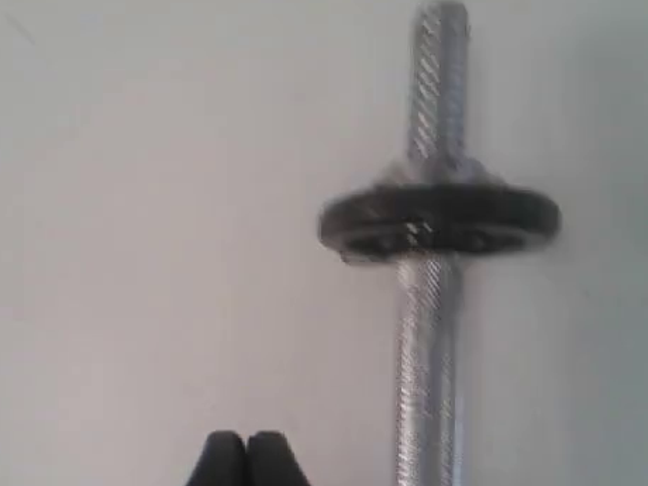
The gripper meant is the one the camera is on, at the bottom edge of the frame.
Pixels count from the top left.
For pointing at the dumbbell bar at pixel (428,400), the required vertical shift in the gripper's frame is down.
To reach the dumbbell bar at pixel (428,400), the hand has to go right.
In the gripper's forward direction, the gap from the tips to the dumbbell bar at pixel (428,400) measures 146 mm.
